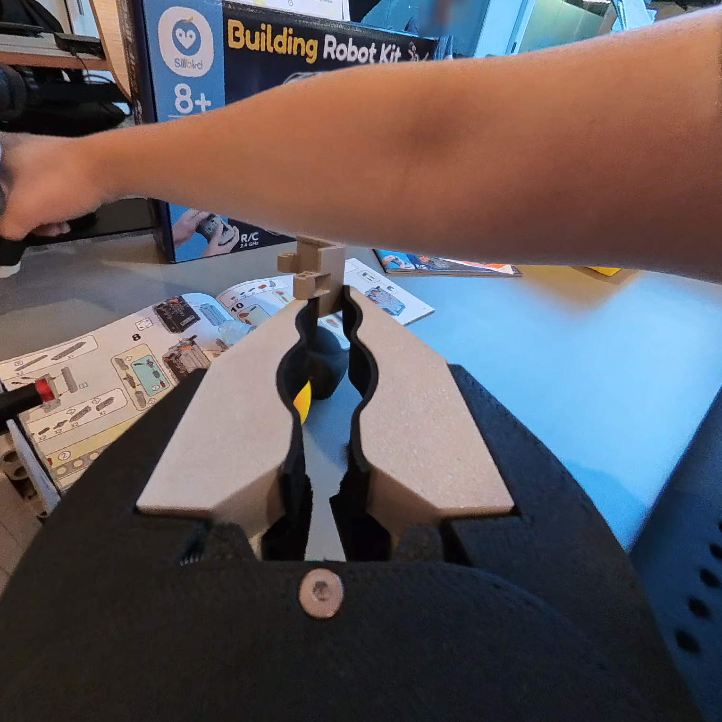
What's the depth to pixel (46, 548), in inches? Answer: I'd estimate 2.3 inches.
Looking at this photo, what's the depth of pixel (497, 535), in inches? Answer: Depth: 2.6 inches.
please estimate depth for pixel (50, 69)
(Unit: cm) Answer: I'd say 111.3 centimeters.
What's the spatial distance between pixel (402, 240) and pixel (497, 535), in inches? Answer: They're about 6.8 inches apart.
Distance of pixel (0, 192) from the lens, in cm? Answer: I'd estimate 23.3 centimeters.
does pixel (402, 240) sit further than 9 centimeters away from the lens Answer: yes
